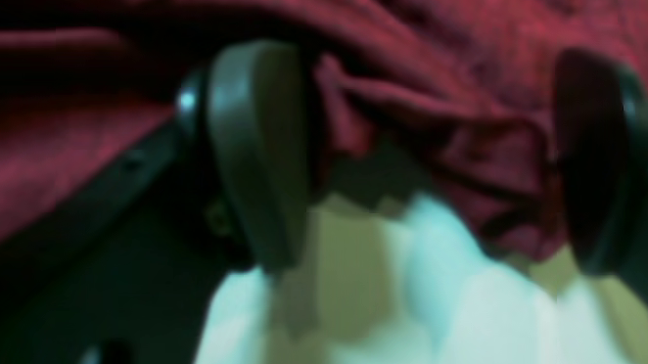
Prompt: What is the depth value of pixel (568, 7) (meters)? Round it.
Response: I'd say 0.11 m.

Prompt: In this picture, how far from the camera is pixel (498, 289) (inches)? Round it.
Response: The camera is 5 in from pixel (498, 289).

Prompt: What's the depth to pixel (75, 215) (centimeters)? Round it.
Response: Roughly 7 cm from the viewpoint.

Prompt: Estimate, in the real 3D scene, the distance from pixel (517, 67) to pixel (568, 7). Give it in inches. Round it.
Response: ~1 in

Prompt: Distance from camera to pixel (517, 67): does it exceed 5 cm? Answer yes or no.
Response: Yes

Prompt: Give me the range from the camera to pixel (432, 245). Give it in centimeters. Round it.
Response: Close to 12 cm.

